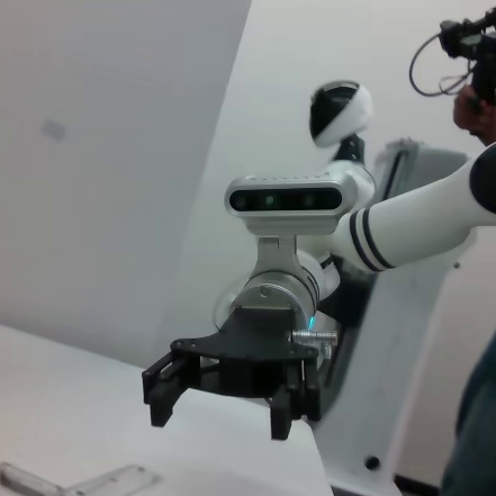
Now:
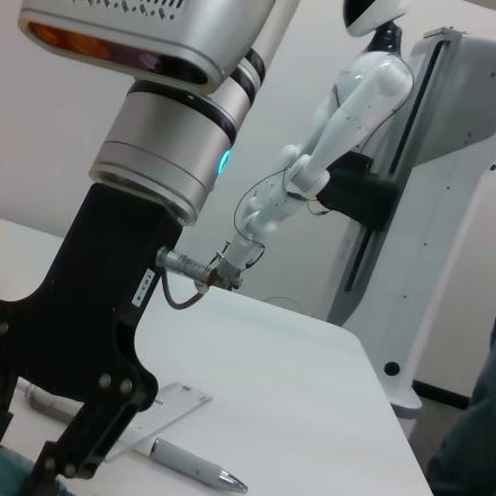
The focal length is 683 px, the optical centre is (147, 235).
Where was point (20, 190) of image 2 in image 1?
[3, 294]
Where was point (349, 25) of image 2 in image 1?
[315, 136]
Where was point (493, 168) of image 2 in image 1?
[456, 266]
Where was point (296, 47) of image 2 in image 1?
[269, 156]
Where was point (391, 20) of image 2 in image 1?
[354, 133]
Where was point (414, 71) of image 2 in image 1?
[376, 179]
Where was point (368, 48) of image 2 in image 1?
[334, 158]
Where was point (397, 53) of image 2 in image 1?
[361, 162]
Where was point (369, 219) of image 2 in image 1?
[342, 316]
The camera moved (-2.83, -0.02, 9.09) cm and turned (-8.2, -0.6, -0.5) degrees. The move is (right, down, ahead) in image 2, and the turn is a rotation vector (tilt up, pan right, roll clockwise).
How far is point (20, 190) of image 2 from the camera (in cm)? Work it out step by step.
In image 1: (3, 294)
Lens distortion: small
With the camera's turn undone = (3, 294) rotated by (8.2, 0.6, 0.5) degrees = (11, 195)
Parallax in x = 11 − 20 = -9 px, too small to triangulate
Depth by eye ≈ 80.7 cm
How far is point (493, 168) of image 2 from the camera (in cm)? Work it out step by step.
In image 1: (456, 266)
Lens distortion: too large to triangulate
Depth by eye ≈ 189.0 cm
